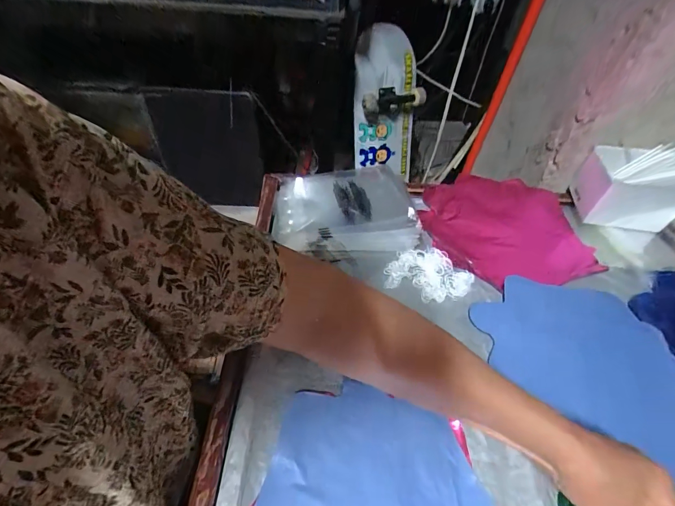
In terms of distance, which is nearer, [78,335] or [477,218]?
[78,335]

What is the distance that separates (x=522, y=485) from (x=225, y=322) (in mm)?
318

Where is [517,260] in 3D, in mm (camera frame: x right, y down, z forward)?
(273, 11, 544)

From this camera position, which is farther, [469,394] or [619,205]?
[619,205]

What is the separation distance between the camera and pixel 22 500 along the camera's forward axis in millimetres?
185

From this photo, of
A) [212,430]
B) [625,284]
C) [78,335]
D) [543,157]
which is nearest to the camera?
[78,335]

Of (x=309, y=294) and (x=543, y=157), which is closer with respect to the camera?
(x=309, y=294)

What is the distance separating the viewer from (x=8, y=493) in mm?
178

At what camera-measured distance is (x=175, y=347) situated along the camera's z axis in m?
0.259

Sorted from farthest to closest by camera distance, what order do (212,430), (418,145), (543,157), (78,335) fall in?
(418,145) > (543,157) > (212,430) > (78,335)

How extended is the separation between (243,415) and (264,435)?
2.8 cm

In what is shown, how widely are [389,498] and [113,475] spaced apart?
224 millimetres

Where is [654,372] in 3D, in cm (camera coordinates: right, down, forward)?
(37.3, 14.1, 42.1)

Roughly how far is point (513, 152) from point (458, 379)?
631 mm

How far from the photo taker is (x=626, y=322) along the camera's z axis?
17.85 inches

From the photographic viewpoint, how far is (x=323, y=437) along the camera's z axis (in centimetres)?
34.8

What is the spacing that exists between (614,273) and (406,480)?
1.442 ft

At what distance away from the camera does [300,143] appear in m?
1.169

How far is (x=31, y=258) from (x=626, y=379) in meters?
0.555

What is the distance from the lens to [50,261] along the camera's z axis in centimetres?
16.4

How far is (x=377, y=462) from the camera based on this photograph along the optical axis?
1.104 ft

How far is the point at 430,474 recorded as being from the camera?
0.332 metres

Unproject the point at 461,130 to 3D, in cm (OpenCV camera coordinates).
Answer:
(57.5, -56.9, 166.4)
